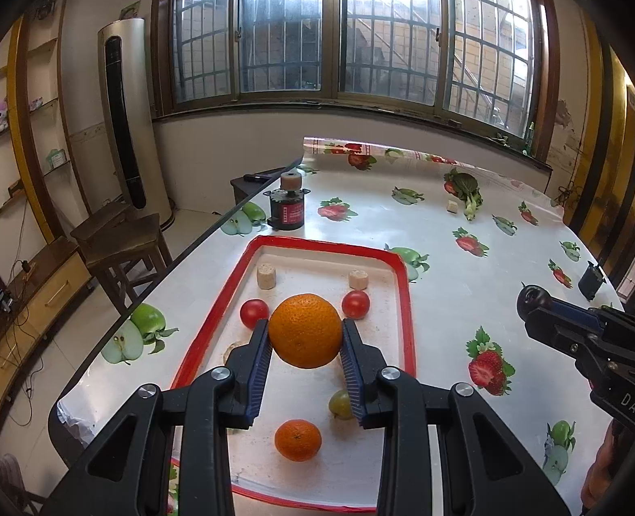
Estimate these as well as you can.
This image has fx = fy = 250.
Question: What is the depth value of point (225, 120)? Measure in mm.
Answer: about 1379 mm

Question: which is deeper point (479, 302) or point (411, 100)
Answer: point (411, 100)

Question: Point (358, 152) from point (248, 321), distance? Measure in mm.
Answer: about 464 mm

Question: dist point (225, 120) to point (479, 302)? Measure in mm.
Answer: about 1660 mm

